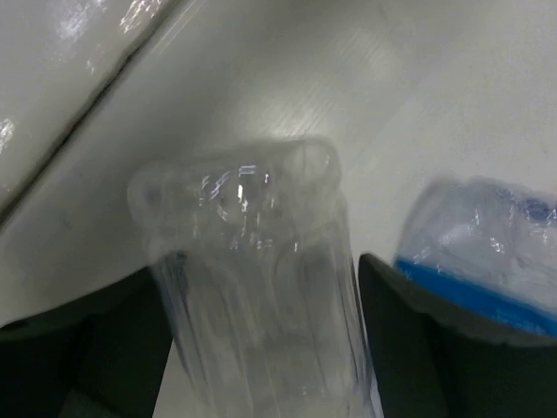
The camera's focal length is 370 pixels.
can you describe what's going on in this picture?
a dark two-fingered gripper is positioned around a clear, shiny plastic object that looks like a bottle, over a pale grey surface. another clear plastic item with a blue band is partly visible at the right, and a glossy pale edge with a dark gap beside it runs across the top left.
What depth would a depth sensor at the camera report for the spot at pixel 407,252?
around 6.5 inches
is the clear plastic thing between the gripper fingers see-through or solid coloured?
see-through
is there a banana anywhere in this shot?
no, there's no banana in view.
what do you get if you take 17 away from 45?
45 minus 17 is 28.
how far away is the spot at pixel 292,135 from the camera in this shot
around 6.0 inches
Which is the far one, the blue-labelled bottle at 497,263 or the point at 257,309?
the point at 257,309
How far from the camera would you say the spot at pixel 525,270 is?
around 5.8 inches
